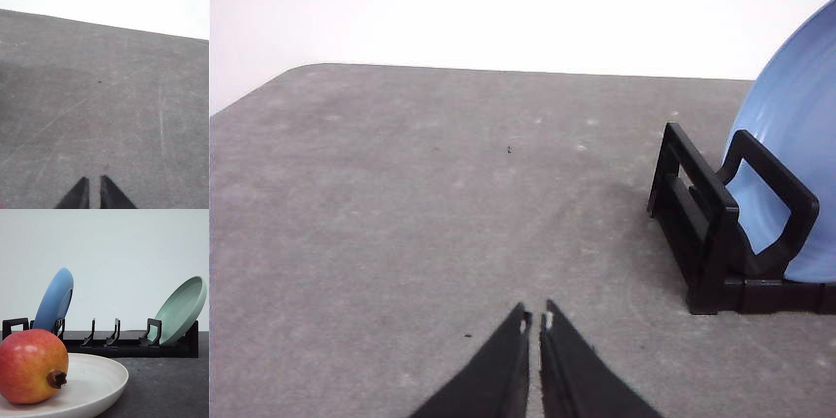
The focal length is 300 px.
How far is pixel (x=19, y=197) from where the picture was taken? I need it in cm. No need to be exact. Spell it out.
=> Twenty-five centimetres.
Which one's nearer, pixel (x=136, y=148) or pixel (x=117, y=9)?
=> Pixel (x=136, y=148).
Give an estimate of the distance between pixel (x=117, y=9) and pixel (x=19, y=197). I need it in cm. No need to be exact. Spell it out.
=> Fifty-three centimetres.
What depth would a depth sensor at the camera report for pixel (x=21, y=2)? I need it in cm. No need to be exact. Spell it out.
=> Sixty-six centimetres.
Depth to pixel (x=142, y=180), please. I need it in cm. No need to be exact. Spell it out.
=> Twenty-nine centimetres.
